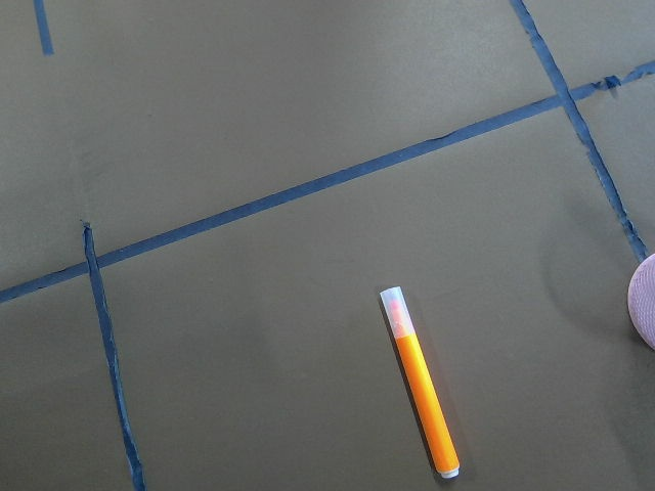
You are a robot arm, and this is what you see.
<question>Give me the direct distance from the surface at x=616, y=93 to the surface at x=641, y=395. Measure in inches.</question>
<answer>Looks like 9 inches.</answer>
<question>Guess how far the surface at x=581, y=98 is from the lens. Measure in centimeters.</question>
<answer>Its depth is about 37 centimeters.</answer>
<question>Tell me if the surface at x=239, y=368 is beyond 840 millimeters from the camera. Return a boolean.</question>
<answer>False</answer>
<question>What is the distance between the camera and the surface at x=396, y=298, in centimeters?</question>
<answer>Its depth is about 35 centimeters.</answer>
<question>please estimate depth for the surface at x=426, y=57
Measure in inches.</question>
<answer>Around 15 inches.</answer>
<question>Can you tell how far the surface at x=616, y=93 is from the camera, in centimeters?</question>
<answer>37 centimeters, roughly.</answer>
